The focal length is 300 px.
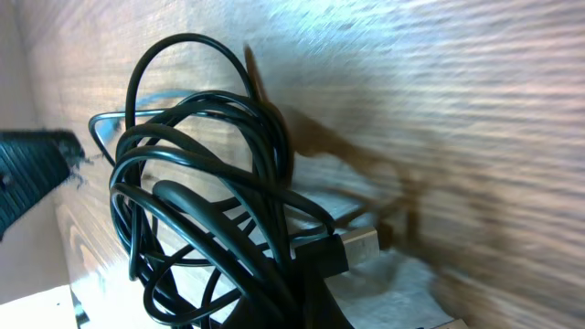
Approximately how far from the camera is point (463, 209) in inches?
3.31

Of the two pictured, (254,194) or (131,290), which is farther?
(131,290)

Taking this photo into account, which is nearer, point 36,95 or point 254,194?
point 254,194

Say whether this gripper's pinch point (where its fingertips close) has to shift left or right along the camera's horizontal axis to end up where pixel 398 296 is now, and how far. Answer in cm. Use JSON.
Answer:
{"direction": "right", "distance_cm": 3.8}

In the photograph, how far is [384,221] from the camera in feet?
0.334

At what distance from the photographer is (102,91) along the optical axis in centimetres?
28.4

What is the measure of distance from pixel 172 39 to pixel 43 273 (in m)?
0.757

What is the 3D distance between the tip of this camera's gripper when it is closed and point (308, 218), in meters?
0.033

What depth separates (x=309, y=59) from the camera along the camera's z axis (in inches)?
4.42

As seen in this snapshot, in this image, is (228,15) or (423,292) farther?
(228,15)

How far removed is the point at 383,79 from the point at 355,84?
1.0cm

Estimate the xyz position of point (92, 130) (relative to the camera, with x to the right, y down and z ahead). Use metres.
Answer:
(-0.216, -0.037, 0.323)

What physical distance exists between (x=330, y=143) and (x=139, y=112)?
16.2cm

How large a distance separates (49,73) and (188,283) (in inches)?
16.60

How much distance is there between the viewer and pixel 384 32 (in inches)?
3.59

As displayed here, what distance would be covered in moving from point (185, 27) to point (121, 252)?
28.3cm

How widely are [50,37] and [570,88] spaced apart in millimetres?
530

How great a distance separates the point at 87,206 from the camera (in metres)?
0.420

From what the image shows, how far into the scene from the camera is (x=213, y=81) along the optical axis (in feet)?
0.514

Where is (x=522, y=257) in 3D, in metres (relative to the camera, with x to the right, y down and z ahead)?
(0.061, 0.024, 0.076)

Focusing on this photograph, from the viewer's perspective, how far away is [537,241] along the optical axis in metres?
0.074

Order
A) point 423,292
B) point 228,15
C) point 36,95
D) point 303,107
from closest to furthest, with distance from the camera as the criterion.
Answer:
point 423,292 → point 303,107 → point 228,15 → point 36,95

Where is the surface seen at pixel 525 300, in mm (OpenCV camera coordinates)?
(62, 36, 78)

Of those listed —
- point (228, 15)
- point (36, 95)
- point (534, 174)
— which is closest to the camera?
point (534, 174)

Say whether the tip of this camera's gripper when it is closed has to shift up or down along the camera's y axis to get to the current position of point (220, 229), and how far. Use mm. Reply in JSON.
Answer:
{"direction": "up", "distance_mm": 19}

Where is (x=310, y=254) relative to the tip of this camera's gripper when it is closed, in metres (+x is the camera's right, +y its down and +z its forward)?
(0.007, -0.005, 0.001)

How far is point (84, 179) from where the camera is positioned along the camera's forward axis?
1.329 feet
